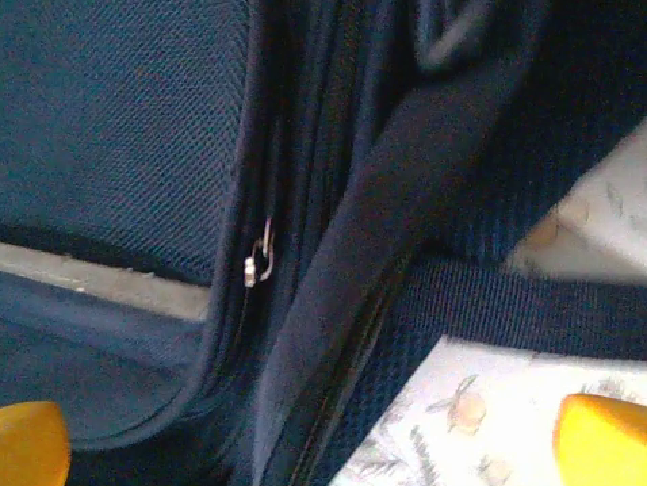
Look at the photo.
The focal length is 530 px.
Seen from the camera, the dark strap @ (544, 307) lies at a depth of 14.8 cm.
The surface at (552, 401) has a depth from the camera of 16.1 cm.
The estimated depth of the surface at (58, 301) from the camera is 16.4 cm.
In this photo, of the surface at (146, 425) and the surface at (613, 405), the one closer to the camera is the surface at (613, 405).
Measured from the camera, the farther of the surface at (535, 299) and the surface at (452, 362) is the surface at (452, 362).
